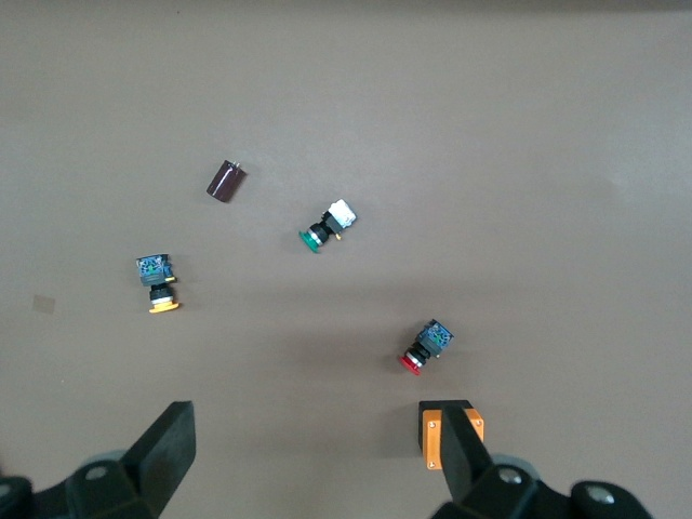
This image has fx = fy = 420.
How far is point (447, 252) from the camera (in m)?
0.603
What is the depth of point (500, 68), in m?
0.578
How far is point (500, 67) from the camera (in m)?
0.578
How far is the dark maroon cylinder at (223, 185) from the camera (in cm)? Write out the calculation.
Physical span ≈ 5.4 cm
Endpoints: (215, 198), (237, 165)
Span in the image = √((237 − 215)² + (198 − 165)²) = 40 px
Distance from the camera = focal length × physical span ÷ span in the image = 420 × 5.4 ÷ 40 = 56.7 cm
